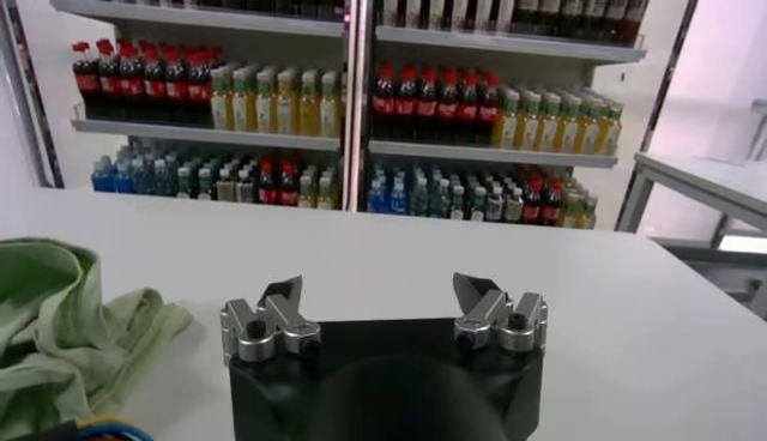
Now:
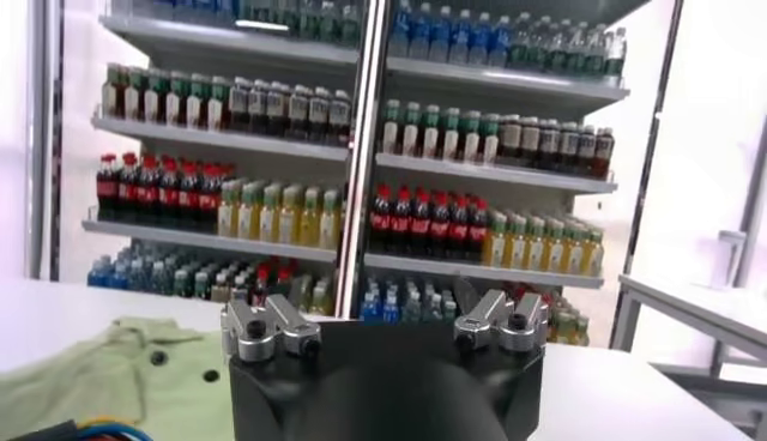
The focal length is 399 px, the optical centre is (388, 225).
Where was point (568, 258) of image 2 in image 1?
[583, 137]
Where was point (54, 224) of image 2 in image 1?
[43, 126]
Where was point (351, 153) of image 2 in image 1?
[348, 28]
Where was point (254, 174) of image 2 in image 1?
[244, 58]
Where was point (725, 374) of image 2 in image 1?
[726, 245]
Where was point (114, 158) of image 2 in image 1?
[87, 47]
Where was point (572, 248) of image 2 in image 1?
[587, 126]
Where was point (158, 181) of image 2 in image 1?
[141, 71]
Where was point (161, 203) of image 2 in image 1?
[148, 96]
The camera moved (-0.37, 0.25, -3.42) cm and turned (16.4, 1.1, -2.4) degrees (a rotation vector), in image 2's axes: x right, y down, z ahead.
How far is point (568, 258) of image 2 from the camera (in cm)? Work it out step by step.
Match in image 1: (583, 137)
Lens distortion: small
With the camera's turn undone = (583, 137) rotated by (-16.4, -1.1, 2.4) degrees = (571, 261)
Parallax in x = 571 - 568 = 3 px, too small to triangulate
Estimated depth ≈ 144.0 cm
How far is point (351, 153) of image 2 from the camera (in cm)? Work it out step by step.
Match in image 1: (348, 28)
Lens distortion: small
With the camera's turn undone = (348, 28) rotated by (-16.4, -1.1, 2.4) degrees = (349, 154)
Parallax in x = 349 - 351 = -2 px, too small to triangulate
Estimated depth ≈ 131.0 cm
